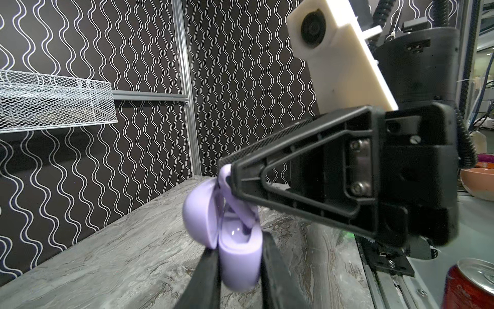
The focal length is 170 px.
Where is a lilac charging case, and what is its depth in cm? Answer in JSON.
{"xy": [223, 224], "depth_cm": 7.9}
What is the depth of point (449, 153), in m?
0.081
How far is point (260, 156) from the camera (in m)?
0.080
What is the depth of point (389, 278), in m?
0.329
